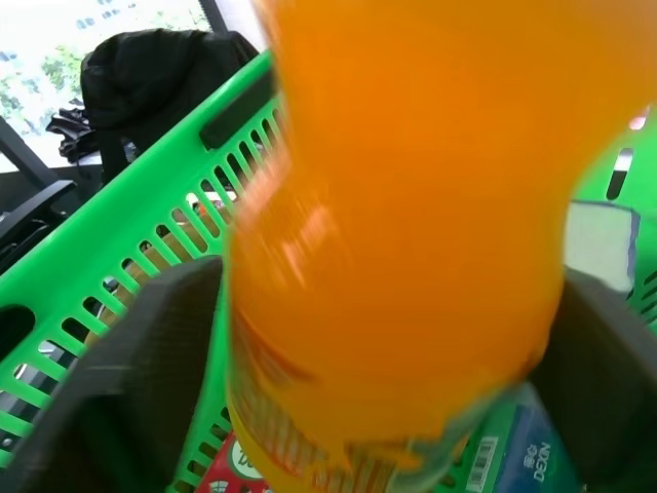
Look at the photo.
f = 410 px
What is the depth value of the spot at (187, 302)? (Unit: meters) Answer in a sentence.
The depth of the spot at (187, 302) is 0.078 meters.
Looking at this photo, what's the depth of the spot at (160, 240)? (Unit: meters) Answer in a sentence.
The z-distance from the camera to the spot at (160, 240) is 0.205 meters.
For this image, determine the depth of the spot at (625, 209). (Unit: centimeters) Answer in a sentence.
In this image, the depth of the spot at (625, 209) is roughly 19.2 centimeters.
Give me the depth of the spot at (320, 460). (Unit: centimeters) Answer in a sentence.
The spot at (320, 460) sits 7.7 centimeters from the camera.
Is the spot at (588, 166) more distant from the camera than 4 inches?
No
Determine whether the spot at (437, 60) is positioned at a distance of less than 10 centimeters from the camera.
Yes
